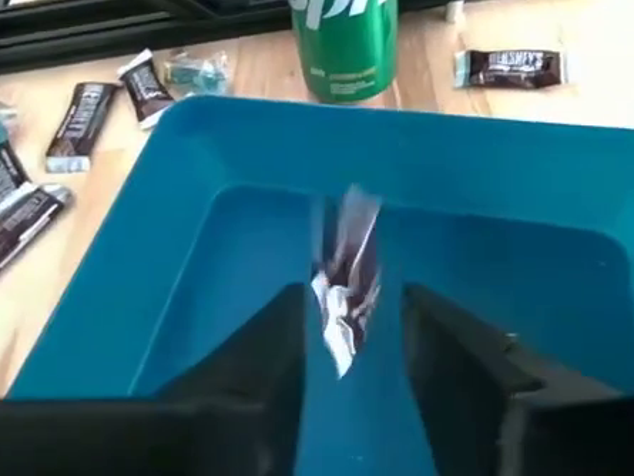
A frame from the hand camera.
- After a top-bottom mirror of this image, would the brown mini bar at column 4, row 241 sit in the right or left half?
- left
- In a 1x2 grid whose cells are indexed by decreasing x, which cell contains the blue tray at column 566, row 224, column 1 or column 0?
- column 0
